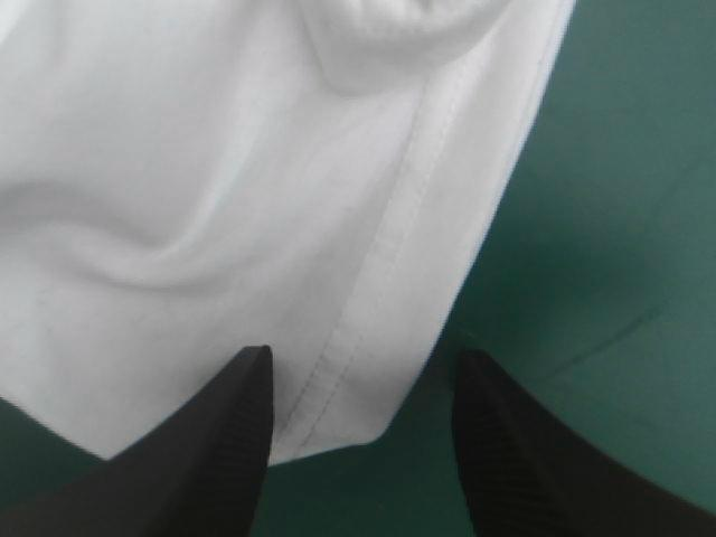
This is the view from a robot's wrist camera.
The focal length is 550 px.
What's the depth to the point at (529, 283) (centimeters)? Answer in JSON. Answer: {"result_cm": 11.8}
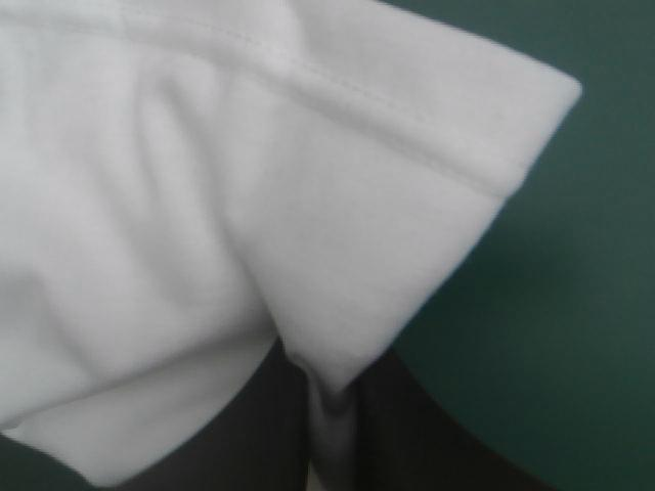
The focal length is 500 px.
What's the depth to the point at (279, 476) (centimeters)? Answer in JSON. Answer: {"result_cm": 6.3}
